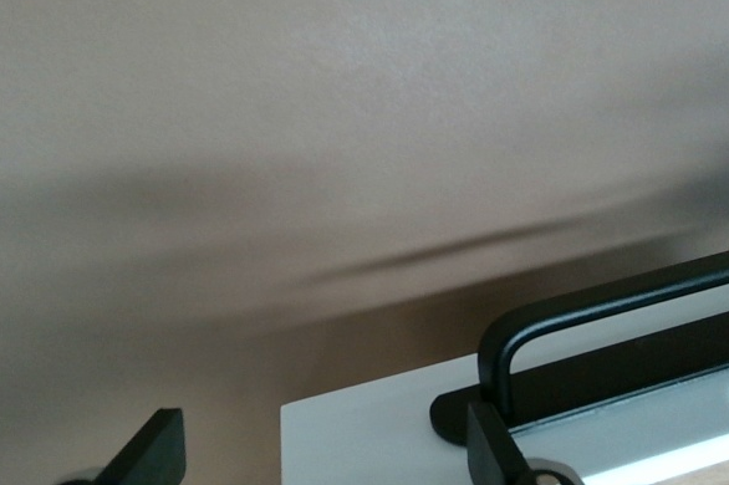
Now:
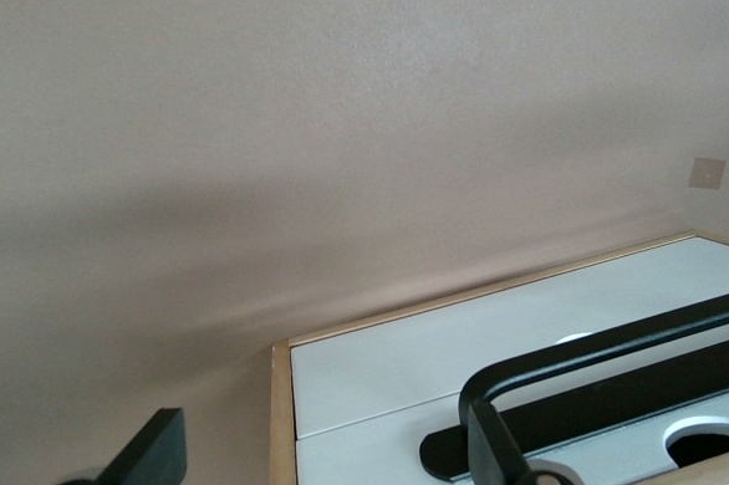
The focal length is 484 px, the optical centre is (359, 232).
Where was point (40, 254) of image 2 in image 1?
[55, 333]
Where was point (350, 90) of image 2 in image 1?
[387, 171]
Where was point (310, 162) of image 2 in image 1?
[342, 243]
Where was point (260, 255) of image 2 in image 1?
[285, 336]
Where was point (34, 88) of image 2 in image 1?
[57, 166]
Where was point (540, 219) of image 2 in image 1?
hidden
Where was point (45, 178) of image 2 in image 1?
[64, 257]
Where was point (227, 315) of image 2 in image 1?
[247, 395]
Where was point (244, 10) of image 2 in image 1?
[282, 89]
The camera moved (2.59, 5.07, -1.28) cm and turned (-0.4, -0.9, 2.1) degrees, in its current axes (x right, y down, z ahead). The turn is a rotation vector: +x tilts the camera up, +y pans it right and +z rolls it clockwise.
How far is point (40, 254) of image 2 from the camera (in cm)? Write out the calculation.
Same point in image 1: (55, 333)
Lens distortion: small
Without the rotation = (55, 333) rotated by (0.4, 0.9, -2.1) degrees = (70, 339)
Shift in y = 339 - 254 = 85 px
Pixels from centre = 339 - 232 = 107 px
Depth = (focal length * move down - pixels from centre * move ahead) / shift = (484 * 5.07 - 107 * (-1.28)) / 85 = (2453.88 - (-136.96)) / 85 = 2590.84 / 85 = 30.5 cm
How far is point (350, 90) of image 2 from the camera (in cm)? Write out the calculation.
Same point in image 1: (387, 171)
Lens distortion: small
Without the rotation = (387, 171) rotated by (0.4, 0.9, -2.1) degrees = (392, 166)
Shift in y = 166 - 90 = 76 px
Pixels from centre = 166 - 232 = -66 px
Depth = (focal length * move down - pixels from centre * move ahead) / shift = (484 * 5.07 - (-66) * (-1.28)) / 76 = (2453.88 - 84.48) / 76 = 2369.4 / 76 = 31.2 cm
